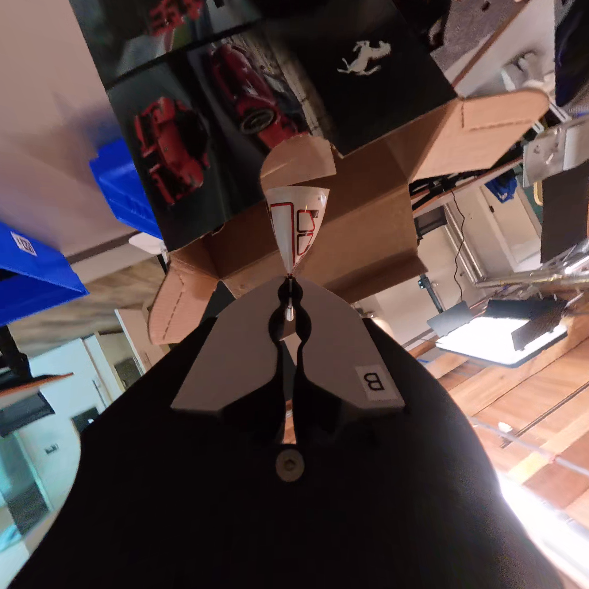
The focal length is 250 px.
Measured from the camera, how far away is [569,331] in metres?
3.59

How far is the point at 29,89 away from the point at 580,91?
432 millimetres

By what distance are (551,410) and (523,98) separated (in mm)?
4179

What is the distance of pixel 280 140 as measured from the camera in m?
0.11

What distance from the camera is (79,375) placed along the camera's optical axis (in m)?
4.21

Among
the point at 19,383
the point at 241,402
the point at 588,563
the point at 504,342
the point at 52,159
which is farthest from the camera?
the point at 19,383

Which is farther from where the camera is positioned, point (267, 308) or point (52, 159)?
point (52, 159)

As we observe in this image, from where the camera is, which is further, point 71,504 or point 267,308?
point 267,308

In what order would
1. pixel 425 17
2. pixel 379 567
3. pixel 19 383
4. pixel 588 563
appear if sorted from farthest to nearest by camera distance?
pixel 19 383 > pixel 588 563 > pixel 425 17 > pixel 379 567

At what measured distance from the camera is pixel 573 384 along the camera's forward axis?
305.0 cm

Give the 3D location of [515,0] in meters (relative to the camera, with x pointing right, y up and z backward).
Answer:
(0.124, 0.165, -0.139)

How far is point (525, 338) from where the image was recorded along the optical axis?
0.63 metres

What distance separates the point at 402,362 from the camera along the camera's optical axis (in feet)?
0.26

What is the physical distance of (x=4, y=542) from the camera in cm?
342.9

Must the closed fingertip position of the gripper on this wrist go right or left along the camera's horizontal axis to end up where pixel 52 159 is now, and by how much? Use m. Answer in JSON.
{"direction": "left", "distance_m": 0.319}

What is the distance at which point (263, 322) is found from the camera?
0.305ft

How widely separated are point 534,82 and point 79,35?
0.92m

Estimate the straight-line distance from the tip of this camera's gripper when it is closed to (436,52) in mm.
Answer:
172

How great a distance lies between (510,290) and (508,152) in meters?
3.40

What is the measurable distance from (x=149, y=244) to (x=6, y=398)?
2.30 meters

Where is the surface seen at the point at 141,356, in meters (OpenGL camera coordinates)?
(-2.293, -0.929, -3.713)

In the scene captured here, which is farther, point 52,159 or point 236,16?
point 52,159

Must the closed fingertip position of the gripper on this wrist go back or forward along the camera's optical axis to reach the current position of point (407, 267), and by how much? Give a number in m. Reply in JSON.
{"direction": "forward", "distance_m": 0.036}

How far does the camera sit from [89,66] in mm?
253

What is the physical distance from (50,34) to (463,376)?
5065 millimetres

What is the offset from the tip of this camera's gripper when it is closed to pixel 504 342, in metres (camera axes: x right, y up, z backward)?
(0.608, -0.147, -0.569)

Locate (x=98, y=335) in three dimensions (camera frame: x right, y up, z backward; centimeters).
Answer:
(-344.4, -72.4, -433.8)
